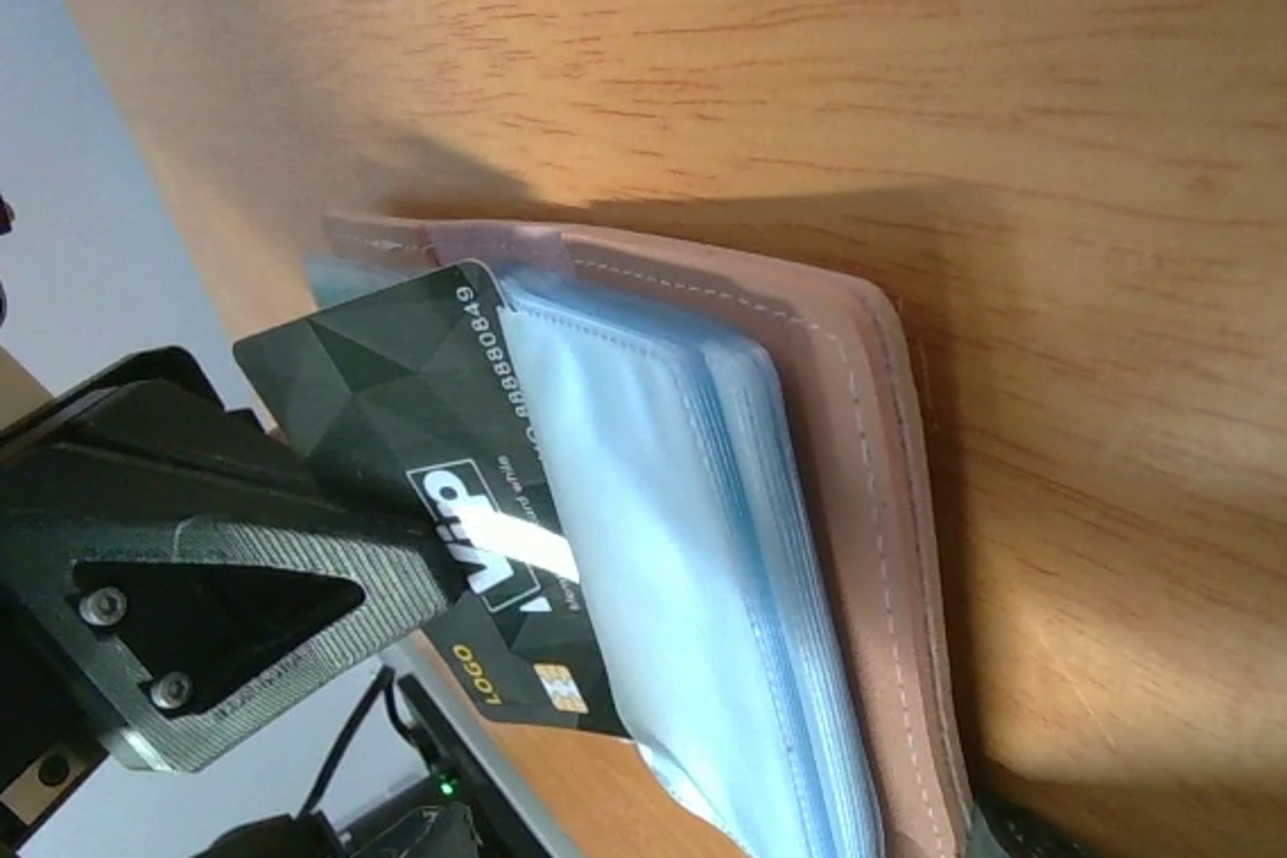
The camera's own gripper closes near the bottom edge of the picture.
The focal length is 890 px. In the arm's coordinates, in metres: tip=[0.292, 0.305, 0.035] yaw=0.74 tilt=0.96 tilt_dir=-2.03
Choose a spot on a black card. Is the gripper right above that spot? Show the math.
Black card: pixel (390, 385)
Where the gripper would land: (826, 779)
Error right in the image ≈ -0.086 m
Error up in the image ≈ 0.014 m
Image right, in the arm's axes = (cos(yaw), sin(yaw)) = (cos(0.74), sin(0.74)) = (0.738, 0.674)
Image up, in the arm's axes = (-sin(yaw), cos(yaw)) = (-0.674, 0.738)
Move = error right * image right + error up * image up = -0.086 * (0.738, 0.674) + 0.014 * (-0.674, 0.738) = (-0.073, -0.048) m
Target = tip + move = (0.292, 0.305) + (-0.073, -0.048) = (0.219, 0.257) m
Distance to move = sqrt((-0.073)^2 + (-0.048)^2) = 0.087 m
Lined up (within 0.02 m)? 0.087 >= 0.02, so no
